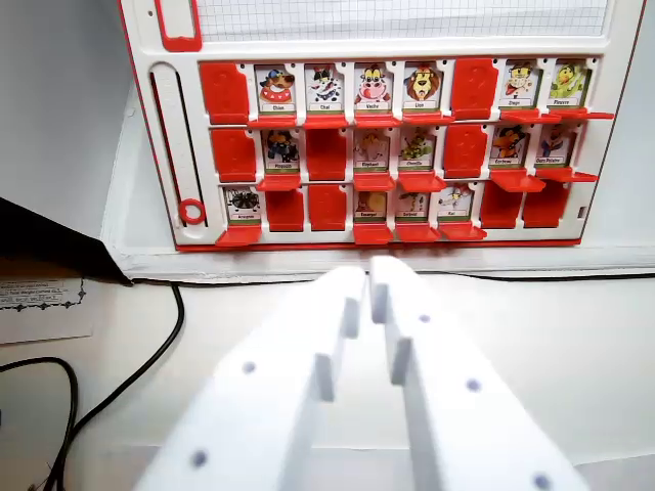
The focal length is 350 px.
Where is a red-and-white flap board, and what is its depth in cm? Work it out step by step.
Location: (194, 153)
Edge pixels: (146, 125), (612, 125)
Size in the image = 612 − 146 = 466 px
Physical size ≈ 31.0 cm
Depth = focal length × physical size / size in the image = 350 × 31.0 / 466 = 23.3 cm
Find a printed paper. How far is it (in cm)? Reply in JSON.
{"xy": [41, 307], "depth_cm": 27.6}
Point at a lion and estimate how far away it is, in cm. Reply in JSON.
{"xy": [421, 88], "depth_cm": 23.4}
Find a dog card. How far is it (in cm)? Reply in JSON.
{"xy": [275, 90], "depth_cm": 23.4}
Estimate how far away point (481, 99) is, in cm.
23.0
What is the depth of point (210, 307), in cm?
27.8
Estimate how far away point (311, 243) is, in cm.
27.6
